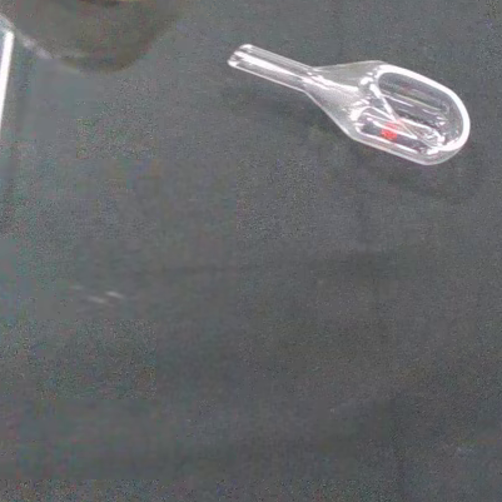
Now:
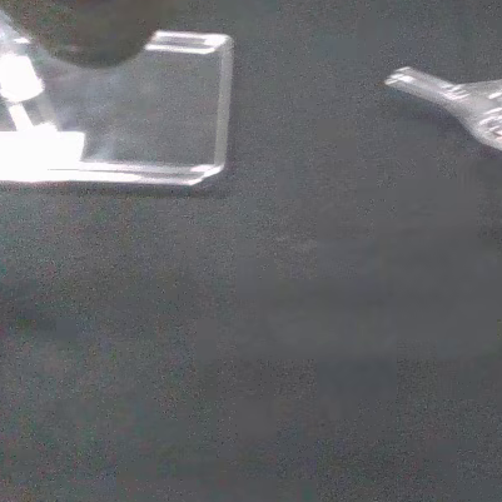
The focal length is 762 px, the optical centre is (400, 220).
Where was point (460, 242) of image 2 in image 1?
[317, 278]
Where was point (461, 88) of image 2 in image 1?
[324, 70]
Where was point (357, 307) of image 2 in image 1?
[173, 380]
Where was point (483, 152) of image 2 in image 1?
[355, 152]
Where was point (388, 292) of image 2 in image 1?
[217, 355]
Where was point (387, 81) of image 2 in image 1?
[230, 62]
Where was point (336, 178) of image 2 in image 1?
[153, 198]
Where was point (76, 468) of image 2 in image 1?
out of view
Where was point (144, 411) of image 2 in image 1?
out of view
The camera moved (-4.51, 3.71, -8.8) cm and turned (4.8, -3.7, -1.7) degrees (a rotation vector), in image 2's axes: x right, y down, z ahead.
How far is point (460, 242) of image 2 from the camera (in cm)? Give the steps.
In image 1: (317, 278)
Lens distortion: small
Without the rotation = (317, 278) rotated by (-4.8, 3.7, 1.7) degrees = (363, 341)
Shift in y = 341 - 242 = 99 px
Pixels from centre = 341 - 220 = 121 px
Depth = (focal length × move down - pixels from centre × move ahead) / shift = (762 × 3.71 - 121 × (-8.8)) / 99 = (2827.02 - (-1064.8)) / 99 = 3891.82 / 99 = 39.3 cm
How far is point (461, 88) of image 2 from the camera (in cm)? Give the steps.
In image 1: (324, 70)
Lens distortion: small
Without the rotation = (324, 70) rotated by (-4.8, 3.7, 1.7) degrees = (378, 134)
Shift in x = 378 - 461 = -83 px
Pixels from centre = 378 - 400 = -22 px
Depth = (focal length × move right - pixels from centre × move ahead) / shift = (762 × (-4.51) - (-22) × (-8.8)) / (-83) = (-3436.62 - 193.6) / (-83) = -3630.22 / (-83) = 43.7 cm
